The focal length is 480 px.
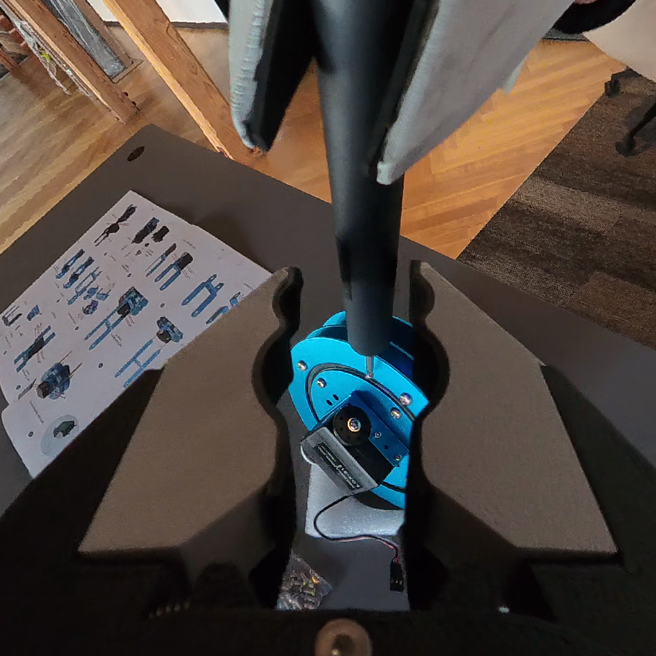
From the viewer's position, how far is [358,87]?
0.248 feet

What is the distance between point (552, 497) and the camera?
6.8 centimetres

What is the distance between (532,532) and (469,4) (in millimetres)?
72

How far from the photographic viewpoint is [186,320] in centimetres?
50.1

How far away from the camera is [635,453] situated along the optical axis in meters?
0.074

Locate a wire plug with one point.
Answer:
(396, 572)

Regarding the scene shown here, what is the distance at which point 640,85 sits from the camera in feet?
6.425

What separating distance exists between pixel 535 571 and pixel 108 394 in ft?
1.606

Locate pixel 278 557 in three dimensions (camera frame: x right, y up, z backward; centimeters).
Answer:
(-2.9, -14.2, -30.8)

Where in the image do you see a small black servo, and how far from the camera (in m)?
[343,447], 0.235 m

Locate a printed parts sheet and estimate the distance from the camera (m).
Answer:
(106, 329), 0.553 m

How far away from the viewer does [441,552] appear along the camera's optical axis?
0.073 meters

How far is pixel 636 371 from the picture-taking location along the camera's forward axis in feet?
0.905

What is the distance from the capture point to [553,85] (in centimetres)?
218.7

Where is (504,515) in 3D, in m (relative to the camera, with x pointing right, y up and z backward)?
(0.025, -0.026, -0.067)
